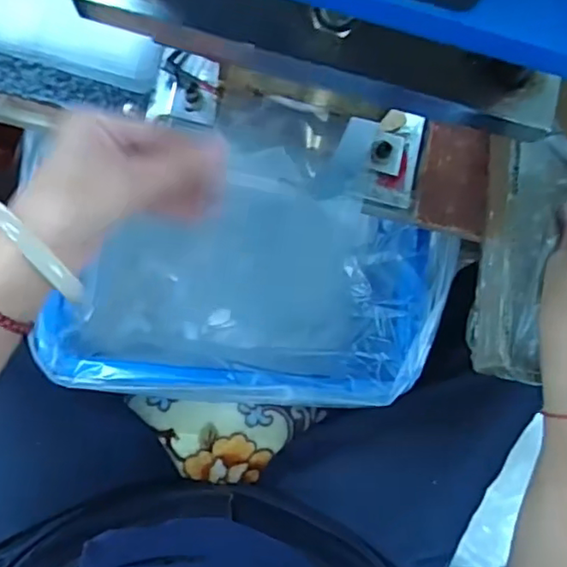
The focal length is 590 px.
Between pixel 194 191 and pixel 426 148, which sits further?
pixel 426 148

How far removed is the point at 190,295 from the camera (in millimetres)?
757

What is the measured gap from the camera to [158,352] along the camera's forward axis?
0.59 metres

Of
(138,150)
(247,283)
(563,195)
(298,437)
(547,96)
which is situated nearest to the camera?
(547,96)

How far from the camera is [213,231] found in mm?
748

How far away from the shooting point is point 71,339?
532mm

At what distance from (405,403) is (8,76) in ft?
1.46

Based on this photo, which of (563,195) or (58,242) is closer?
(58,242)

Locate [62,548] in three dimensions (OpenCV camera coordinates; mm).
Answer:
(-185, 223, 496)

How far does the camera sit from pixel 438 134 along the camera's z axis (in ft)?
1.49

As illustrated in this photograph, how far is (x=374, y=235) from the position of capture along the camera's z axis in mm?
585

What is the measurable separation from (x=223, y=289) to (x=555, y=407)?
0.47m

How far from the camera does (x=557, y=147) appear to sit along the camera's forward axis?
43.1cm

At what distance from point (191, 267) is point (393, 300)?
289mm

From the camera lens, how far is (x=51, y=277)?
12.02 inches

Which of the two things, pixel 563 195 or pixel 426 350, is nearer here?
pixel 563 195

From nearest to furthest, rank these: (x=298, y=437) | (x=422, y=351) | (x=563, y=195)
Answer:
(x=563, y=195), (x=422, y=351), (x=298, y=437)

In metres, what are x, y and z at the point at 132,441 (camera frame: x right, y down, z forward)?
(-0.150, 0.157, 0.587)

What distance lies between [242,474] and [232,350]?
14.1cm

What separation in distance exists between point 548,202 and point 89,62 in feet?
1.13

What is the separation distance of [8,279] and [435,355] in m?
0.41

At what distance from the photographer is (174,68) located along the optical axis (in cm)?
39.8

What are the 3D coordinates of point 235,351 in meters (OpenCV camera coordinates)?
(-0.055, 0.078, 0.678)
